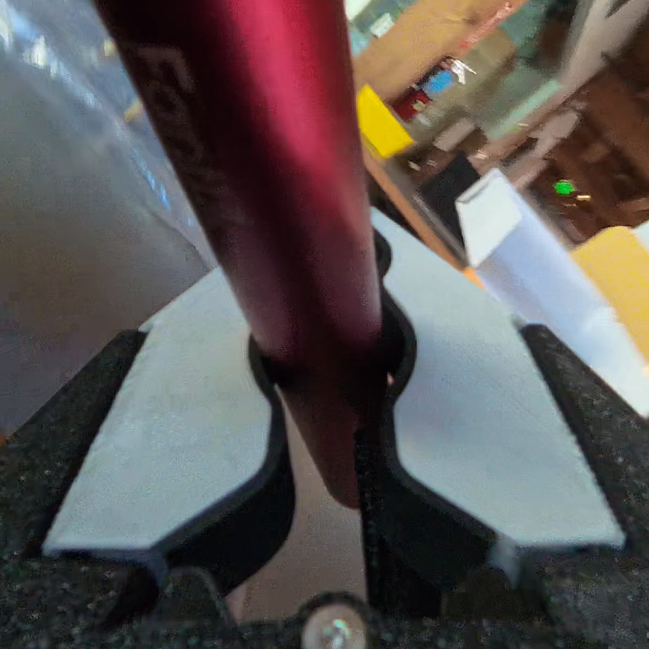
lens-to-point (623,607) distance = 2.3 inches
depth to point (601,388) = 3.3 inches
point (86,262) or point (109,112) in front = Point (86,262)
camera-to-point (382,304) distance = 4.0 inches
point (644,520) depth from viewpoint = 2.6 inches
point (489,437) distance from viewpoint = 3.0 inches
